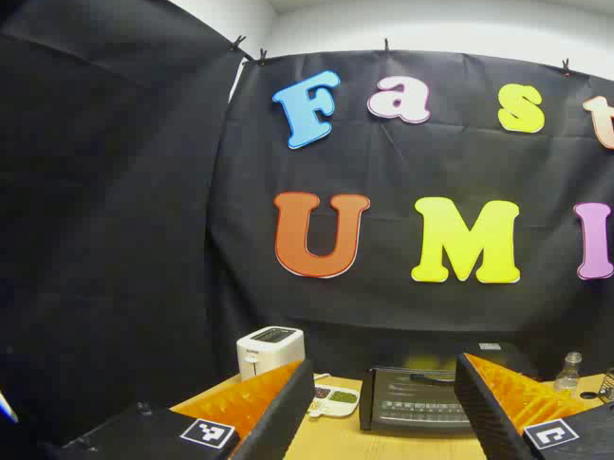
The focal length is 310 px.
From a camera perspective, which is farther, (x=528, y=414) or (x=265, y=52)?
(x=265, y=52)

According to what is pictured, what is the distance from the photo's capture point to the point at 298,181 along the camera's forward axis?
98.8 cm

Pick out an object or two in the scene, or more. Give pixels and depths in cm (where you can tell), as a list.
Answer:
- small patterned dish (335, 400): 59.7 cm
- white toaster (269, 349): 64.2 cm
- glass bottle (568, 373)
- black electric oven (418, 400): 45.0 cm

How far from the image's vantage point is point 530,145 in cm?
75.5

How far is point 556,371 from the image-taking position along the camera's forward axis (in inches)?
23.72

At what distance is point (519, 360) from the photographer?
423mm

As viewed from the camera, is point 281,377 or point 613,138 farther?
point 613,138

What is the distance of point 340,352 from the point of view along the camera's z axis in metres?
0.860

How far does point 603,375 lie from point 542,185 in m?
0.744

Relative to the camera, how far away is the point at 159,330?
823 mm

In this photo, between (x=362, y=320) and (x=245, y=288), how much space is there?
39.9cm

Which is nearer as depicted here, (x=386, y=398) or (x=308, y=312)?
(x=386, y=398)

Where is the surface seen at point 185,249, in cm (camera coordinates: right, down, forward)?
(-39.6, 7.0, 92.2)

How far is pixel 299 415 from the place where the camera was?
0.113 m

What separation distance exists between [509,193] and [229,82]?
1.104m

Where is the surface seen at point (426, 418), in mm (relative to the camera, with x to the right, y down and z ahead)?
(198, 417, 443)

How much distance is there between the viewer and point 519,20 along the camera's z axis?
85.4 centimetres

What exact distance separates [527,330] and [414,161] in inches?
27.29
